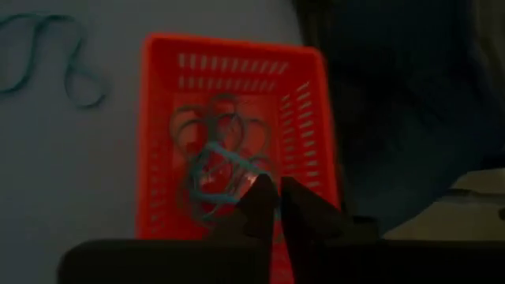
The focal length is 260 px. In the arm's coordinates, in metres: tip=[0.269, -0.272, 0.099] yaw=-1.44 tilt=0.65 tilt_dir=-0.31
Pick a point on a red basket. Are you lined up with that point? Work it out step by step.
Red basket: pixel (237, 134)
Where the gripper would land if it went straight down: (231, 196)
Gap right in the image ≈ 0.004 m
Gap up in the image ≈ 0.049 m
Image right, in the arm's axes = (cos(yaw), sin(yaw)) = (cos(-1.44), sin(-1.44)) = (0.130, -0.991)
Image up, in the arm's axes = (-sin(yaw), cos(yaw)) = (0.991, 0.130)
Move = gap right × image right + gap up × image up = 0.004 × (0.130, -0.991) + 0.049 × (0.991, 0.130) = (0.049, 0.002) m
Goal = tip + move = (0.269, -0.272) + (0.049, 0.002) = (0.318, -0.270) m
Distance to move = √(0.049² + 0.002²) = 0.049 m
Lined up (within 0.02 m)? 0.049 ≥ 0.02, so no
